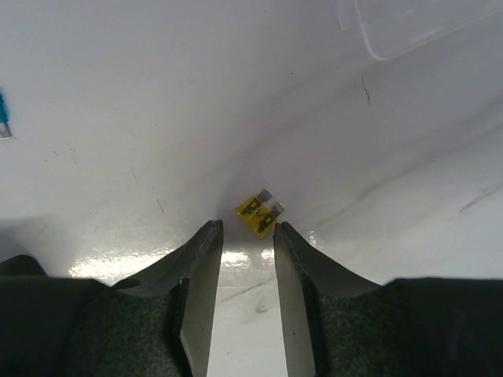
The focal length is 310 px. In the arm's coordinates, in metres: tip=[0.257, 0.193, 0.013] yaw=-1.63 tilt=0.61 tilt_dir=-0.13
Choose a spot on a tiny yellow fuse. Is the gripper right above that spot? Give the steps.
Tiny yellow fuse: pixel (254, 210)
Spot straight below the gripper: (241, 225)
Gap right in the image ≈ 0.006 m
Gap up in the image ≈ 0.008 m
Image right, in the arm's axes = (cos(yaw), sin(yaw)) = (cos(-1.63), sin(-1.63)) = (-0.059, -0.998)
Image up, in the arm's axes = (-sin(yaw), cos(yaw)) = (0.998, -0.059)
Move = gap right × image right + gap up × image up = 0.006 × (-0.059, -0.998) + 0.008 × (0.998, -0.059) = (0.008, -0.006) m
Target = tip + move = (0.257, 0.193) + (0.008, -0.006) = (0.265, 0.187) m
Length of the move = √(0.008² + (-0.006)²) = 0.010 m
Lined up (within 0.02 m)? 0.010 < 0.02, so yes
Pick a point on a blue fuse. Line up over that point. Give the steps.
Blue fuse: pixel (5, 133)
Spot straight below the gripper: (241, 225)
Gap right in the image ≈ -0.102 m
Gap up in the image ≈ 0.046 m
Image right, in the arm's axes = (cos(yaw), sin(yaw)) = (cos(-1.63), sin(-1.63)) = (-0.059, -0.998)
Image up, in the arm's axes = (-sin(yaw), cos(yaw)) = (0.998, -0.059)
Move = gap right × image right + gap up × image up = -0.102 × (-0.059, -0.998) + 0.046 × (0.998, -0.059) = (0.052, 0.099) m
Target = tip + move = (0.257, 0.193) + (0.052, 0.099) = (0.309, 0.292) m
Length of the move = √(0.052² + 0.099²) = 0.112 m
Lined up before moving (within 0.02 m)? 0.112 ≥ 0.02, so no
